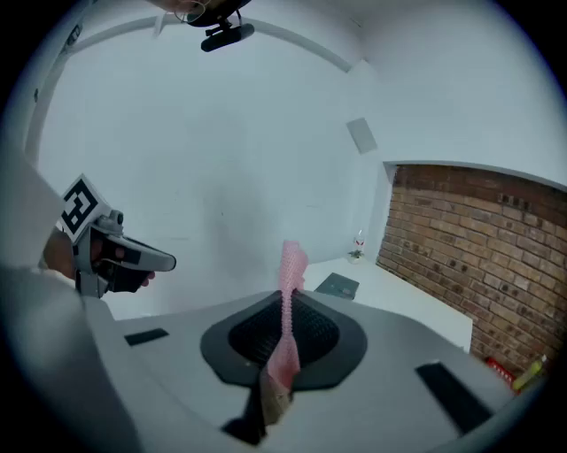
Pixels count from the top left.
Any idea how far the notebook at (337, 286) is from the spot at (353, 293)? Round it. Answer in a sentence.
The notebook at (337, 286) and the spot at (353, 293) are 0.08 m apart.
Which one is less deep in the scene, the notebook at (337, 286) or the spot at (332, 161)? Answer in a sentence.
In the comparison between the notebook at (337, 286) and the spot at (332, 161), the closer to the camera is the notebook at (337, 286).
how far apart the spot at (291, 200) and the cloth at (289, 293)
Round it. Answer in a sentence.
The distance from the spot at (291, 200) to the cloth at (289, 293) is 0.62 m.
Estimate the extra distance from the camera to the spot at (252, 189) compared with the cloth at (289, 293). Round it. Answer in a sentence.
With the cloth at (289, 293) set to zero depth, the spot at (252, 189) sits at 0.51 m.
